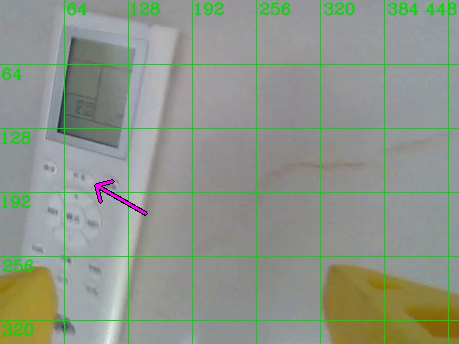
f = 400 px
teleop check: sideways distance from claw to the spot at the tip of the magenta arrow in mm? Left 40 mm.
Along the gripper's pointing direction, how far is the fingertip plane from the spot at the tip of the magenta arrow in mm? About 80 mm.
